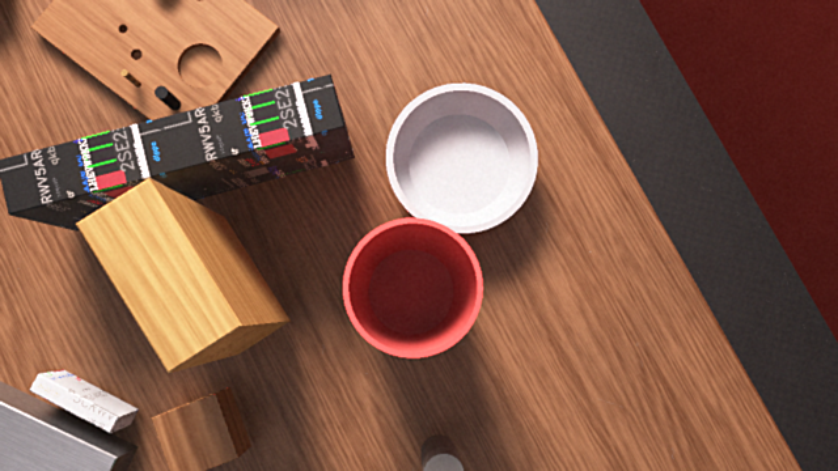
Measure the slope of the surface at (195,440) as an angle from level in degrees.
0
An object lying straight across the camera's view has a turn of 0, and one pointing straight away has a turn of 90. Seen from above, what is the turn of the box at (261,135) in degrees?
15
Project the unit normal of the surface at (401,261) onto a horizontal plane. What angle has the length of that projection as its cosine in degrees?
90
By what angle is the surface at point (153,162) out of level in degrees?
0
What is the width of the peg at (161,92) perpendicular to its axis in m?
0.008
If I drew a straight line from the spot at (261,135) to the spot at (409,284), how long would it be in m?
0.140
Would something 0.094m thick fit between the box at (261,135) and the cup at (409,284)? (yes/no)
No
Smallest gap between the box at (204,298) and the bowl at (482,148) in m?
0.098
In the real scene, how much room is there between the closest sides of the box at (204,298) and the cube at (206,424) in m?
0.021
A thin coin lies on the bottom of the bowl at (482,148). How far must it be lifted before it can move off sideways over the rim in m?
0.022
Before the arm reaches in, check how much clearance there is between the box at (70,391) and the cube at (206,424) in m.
0.020
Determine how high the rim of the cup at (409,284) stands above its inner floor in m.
0.105
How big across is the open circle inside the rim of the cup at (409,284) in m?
0.065
